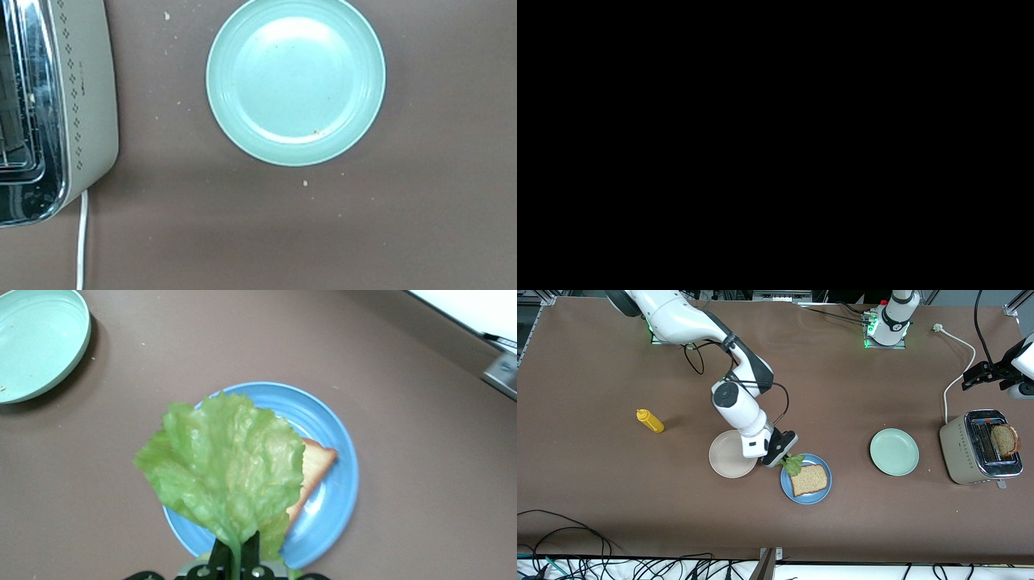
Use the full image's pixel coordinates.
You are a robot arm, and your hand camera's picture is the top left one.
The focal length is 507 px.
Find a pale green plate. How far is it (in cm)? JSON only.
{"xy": [296, 75], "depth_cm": 57.6}
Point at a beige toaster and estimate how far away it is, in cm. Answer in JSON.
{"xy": [85, 68], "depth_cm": 48.1}
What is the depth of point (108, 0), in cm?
57.5
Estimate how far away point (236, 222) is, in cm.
61.7
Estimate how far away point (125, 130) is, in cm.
60.2
